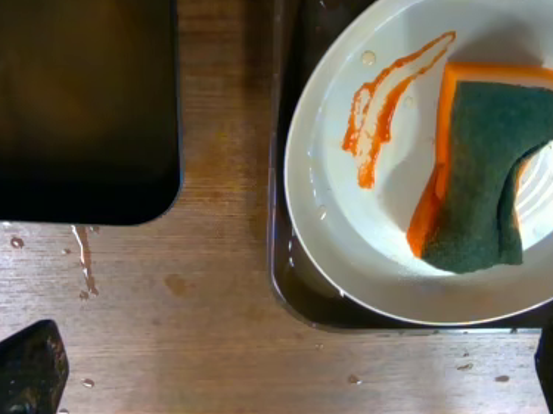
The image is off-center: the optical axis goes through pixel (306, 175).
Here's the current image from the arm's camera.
**Question:** Along the camera's axes (x right, y forward, z up), how many millimetres is the sponge from the gripper's fingertips in x, in y, and in z? Make each value positive if it lies on that axis's positive side of the fingertips.
**Answer:** (87, 107, 63)

